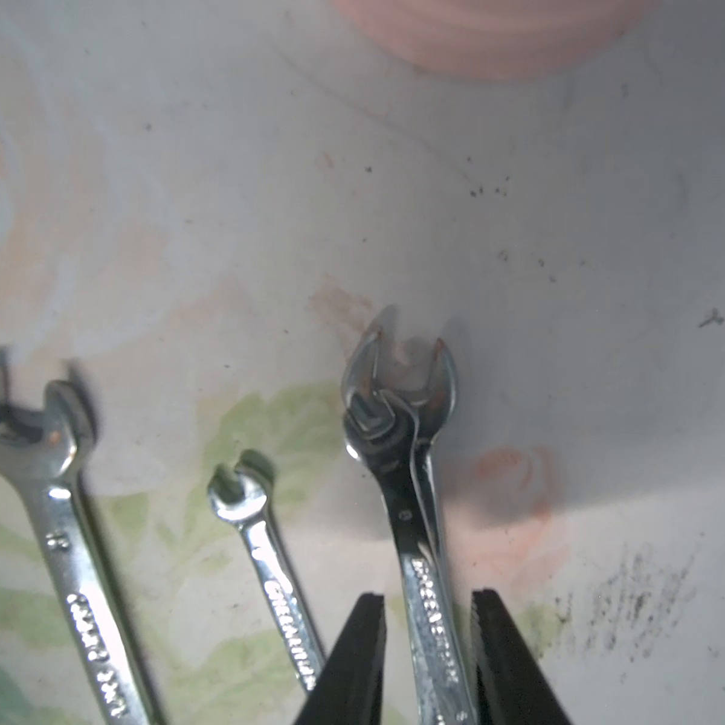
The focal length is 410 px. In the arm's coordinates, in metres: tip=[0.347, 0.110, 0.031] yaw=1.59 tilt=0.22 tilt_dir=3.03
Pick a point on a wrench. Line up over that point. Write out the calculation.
Wrench: pixel (399, 490)
Spot straight below the gripper: (416, 563)
Offset right in the image ≈ -0.004 m
Offset up in the image ≈ 0.020 m
Image right, in the arm's axes = (cos(yaw), sin(yaw)) = (cos(1.59), sin(1.59)) = (-0.019, 1.000)
Image up, in the arm's axes = (-sin(yaw), cos(yaw)) = (-1.000, -0.019)
Move = offset right × image right + offset up × image up = -0.004 × (-0.019, 1.000) + 0.020 × (-1.000, -0.019) = (-0.020, -0.004) m
New position = tip + move = (0.347, 0.110) + (-0.020, -0.004) = (0.327, 0.106) m
Distance to move = √((-0.020)² + (-0.004)²) = 0.02040 m
Already lined up (within 0.02 m)? 0.02040 ≥ 0.02, so no
